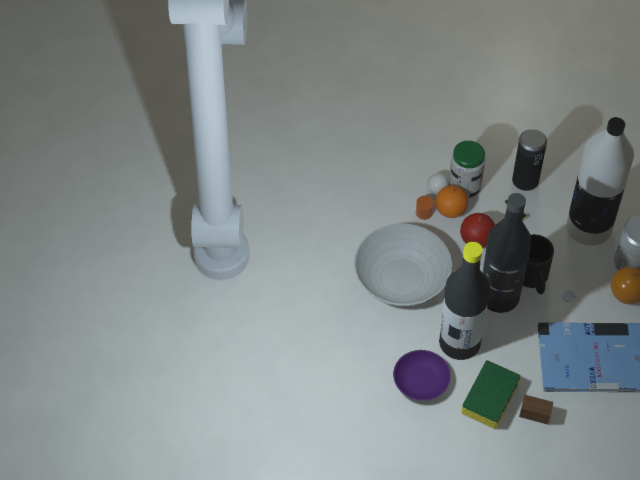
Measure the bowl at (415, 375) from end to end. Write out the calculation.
Real span ≈ 10.1 cm
Edges: (393, 375), (450, 375)
Apparent span = 450 − 393 = 57 px
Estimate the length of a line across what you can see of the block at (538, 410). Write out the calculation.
Real span ≈ 4.9 cm
Edges: (522, 406), (550, 413)
Apparent span = √((550 − 522)² + (413 − 406)²) = 29 px
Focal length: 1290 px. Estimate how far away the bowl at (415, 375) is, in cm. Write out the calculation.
Depth = focal length × real span ÷ apparent span = 1290 × 10.1 ÷ 57 = 228.6 cm
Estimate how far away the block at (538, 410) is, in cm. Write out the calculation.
Depth = focal length × real span ÷ apparent span = 1290 × 4.9 ÷ 29 = 218.0 cm
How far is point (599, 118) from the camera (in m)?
2.647
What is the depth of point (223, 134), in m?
2.218
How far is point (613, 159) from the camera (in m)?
2.268
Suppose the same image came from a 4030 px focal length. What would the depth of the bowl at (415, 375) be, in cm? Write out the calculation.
Depth = focal length × real span ÷ apparent span = 4030 × 10.1 ÷ 57 = 714.1 cm
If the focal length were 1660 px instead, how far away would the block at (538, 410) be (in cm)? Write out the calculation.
Depth = focal length × real span ÷ apparent span = 1660 × 4.9 ÷ 29 = 280.5 cm
